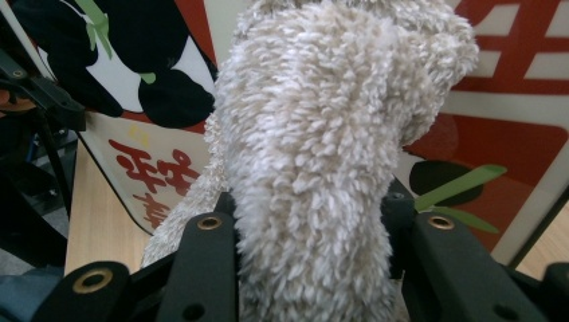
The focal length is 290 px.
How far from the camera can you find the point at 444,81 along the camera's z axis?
0.078 meters

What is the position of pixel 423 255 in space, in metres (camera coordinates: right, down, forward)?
(0.032, 0.022, 0.066)

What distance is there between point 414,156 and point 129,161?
202 millimetres

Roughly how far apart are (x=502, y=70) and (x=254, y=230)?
3.86 inches

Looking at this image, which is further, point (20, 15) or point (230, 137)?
point (20, 15)

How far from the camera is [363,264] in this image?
0.220 ft

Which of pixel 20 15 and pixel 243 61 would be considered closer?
pixel 243 61

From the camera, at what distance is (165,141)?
19.1cm

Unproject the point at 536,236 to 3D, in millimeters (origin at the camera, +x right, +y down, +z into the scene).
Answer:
(116, 35, 133)

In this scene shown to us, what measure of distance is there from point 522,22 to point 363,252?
0.283ft

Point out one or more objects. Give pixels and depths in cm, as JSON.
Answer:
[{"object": "cloth", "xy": [316, 154], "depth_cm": 6.8}, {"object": "board", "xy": [510, 134], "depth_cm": 10.9}]

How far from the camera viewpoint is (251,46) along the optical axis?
0.259 ft

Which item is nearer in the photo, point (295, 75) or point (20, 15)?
point (295, 75)

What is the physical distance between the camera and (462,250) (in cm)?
6.3

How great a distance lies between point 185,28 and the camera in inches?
5.19

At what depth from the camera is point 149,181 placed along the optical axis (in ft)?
0.764

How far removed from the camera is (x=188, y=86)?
0.153 metres

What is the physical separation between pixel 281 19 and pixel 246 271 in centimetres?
6.5
